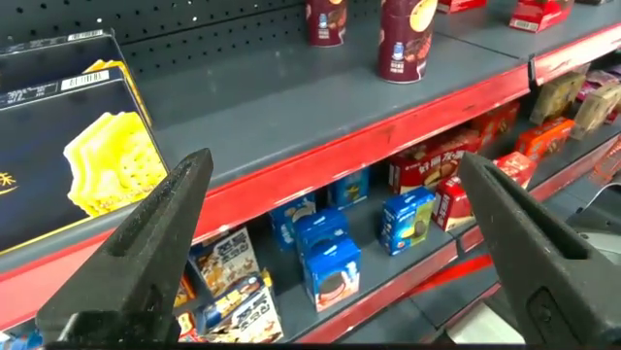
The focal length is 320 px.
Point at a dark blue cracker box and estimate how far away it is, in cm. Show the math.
Pixel: (68, 146)
Edge pixels: (35, 87), (86, 219)
Apparent size = sqrt((86 - 35)^2 + (219 - 87)^2) = 142 px
Physical size ≈ 10.7 cm
Depth = focal length * physical size / apparent size = 320 * 10.7 / 142 = 24.1 cm
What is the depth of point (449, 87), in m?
0.40
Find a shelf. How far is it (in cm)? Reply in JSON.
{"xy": [320, 97], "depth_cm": 39.8}
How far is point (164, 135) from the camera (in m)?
0.35
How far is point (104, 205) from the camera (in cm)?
26.3
